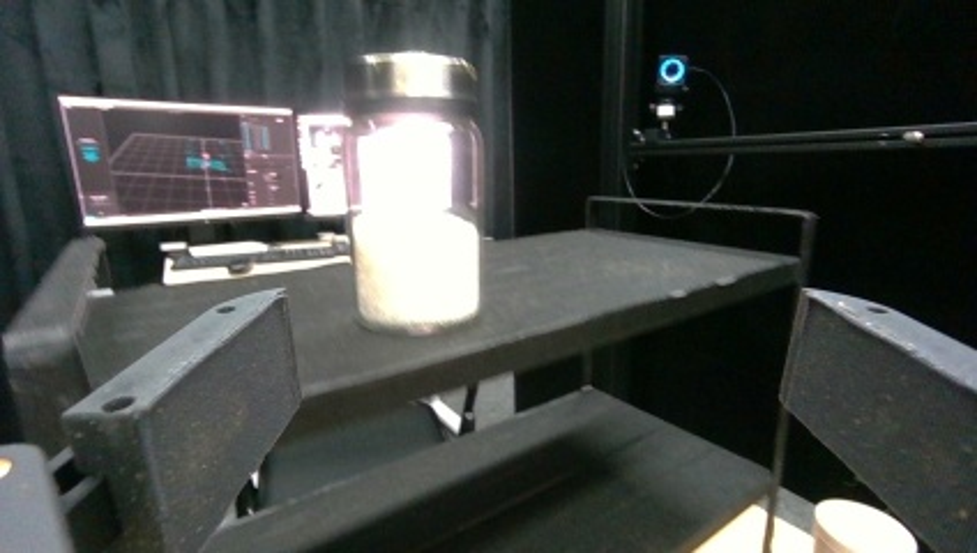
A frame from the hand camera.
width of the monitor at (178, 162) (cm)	39
